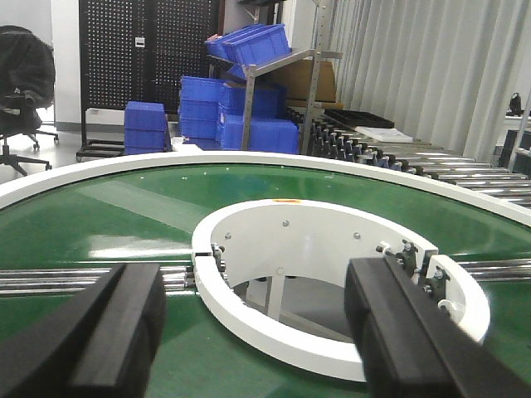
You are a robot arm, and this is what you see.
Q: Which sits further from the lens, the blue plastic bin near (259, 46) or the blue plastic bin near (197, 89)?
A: The blue plastic bin near (197, 89)
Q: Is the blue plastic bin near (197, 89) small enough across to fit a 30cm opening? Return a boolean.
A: True
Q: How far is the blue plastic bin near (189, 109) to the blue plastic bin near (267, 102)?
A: 73.1cm
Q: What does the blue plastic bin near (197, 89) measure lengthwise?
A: 31.5cm
